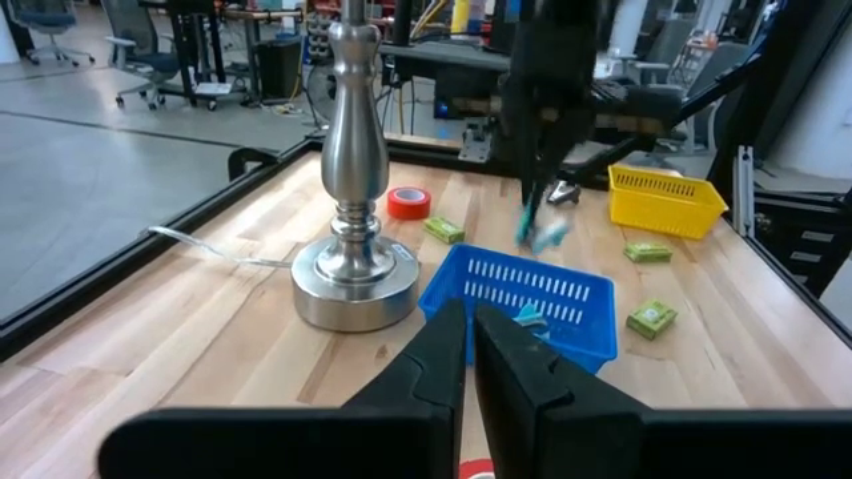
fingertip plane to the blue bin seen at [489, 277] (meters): 0.299
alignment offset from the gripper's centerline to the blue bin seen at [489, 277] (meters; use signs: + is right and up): 0.048, -0.125
